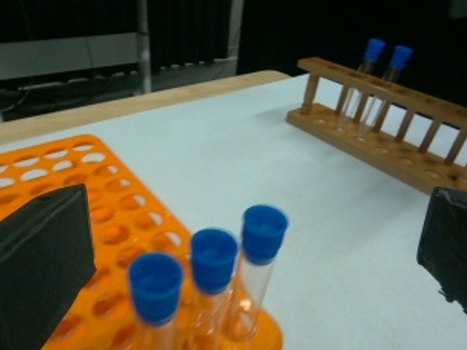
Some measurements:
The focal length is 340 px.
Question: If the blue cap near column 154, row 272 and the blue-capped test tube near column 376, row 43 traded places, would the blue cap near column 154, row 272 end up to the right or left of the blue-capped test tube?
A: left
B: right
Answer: B: right

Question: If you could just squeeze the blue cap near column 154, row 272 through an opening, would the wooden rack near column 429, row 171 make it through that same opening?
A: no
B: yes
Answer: A: no

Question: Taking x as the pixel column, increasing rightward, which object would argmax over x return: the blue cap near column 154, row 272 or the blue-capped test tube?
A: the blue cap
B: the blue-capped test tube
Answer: B: the blue-capped test tube

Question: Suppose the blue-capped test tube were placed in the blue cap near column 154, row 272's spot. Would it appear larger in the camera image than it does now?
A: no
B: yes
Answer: B: yes

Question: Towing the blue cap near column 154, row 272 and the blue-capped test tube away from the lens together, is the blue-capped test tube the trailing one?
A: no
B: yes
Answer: A: no

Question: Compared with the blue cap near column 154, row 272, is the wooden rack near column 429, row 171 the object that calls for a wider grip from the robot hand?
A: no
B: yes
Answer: B: yes

